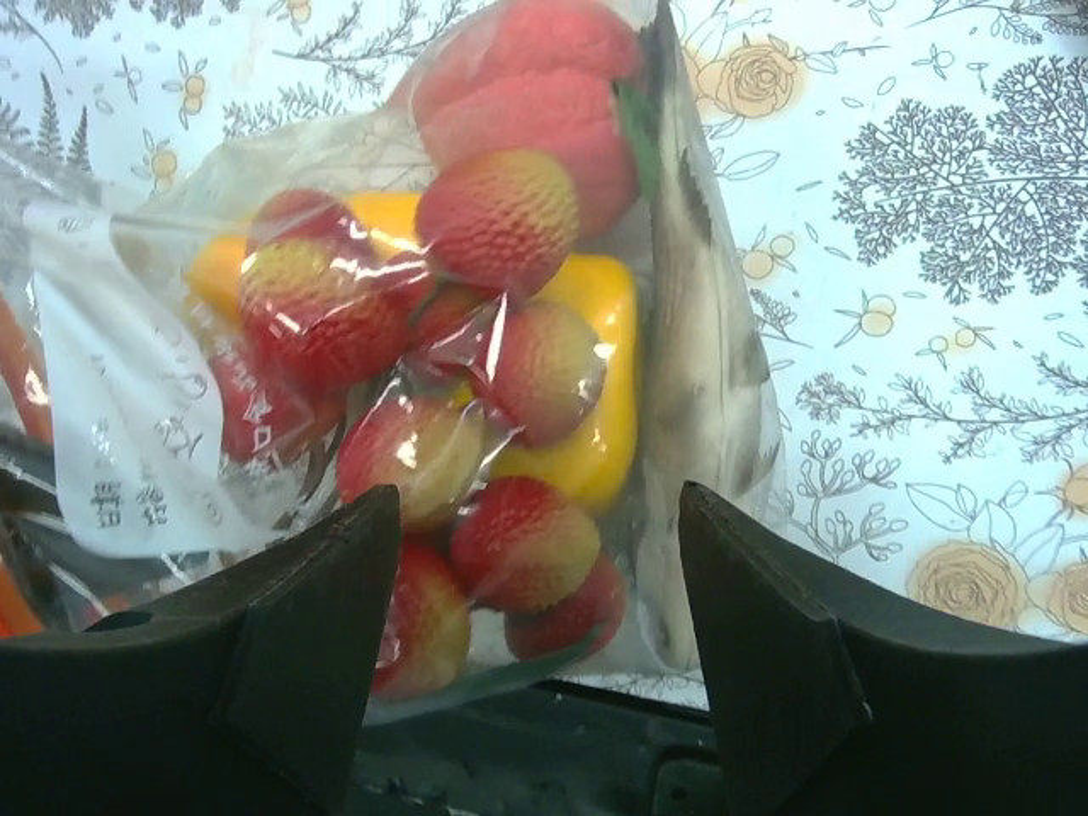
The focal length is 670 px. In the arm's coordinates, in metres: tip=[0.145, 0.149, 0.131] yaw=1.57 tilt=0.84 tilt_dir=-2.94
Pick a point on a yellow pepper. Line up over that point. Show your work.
Yellow pepper: pixel (617, 395)
Where the gripper would land: (558, 485)
Gap right in the image ≈ 0.014 m
Gap up in the image ≈ 0.023 m
Image right, in the arm's axes = (cos(yaw), sin(yaw)) = (cos(1.57), sin(1.57)) = (0.001, 1.000)
Image up, in the arm's axes = (-sin(yaw), cos(yaw)) = (-1.000, 0.001)
Move = gap right × image right + gap up × image up = 0.014 × (0.001, 1.000) + 0.023 × (-1.000, 0.001) = (-0.023, 0.014) m
Goal = tip + move = (0.145, 0.149) + (-0.023, 0.014) = (0.122, 0.163) m
Distance to move = √((-0.023)² + 0.014²) = 0.027 m
Lined up before moving (within 0.02 m)? 0.027 ≥ 0.02, so no
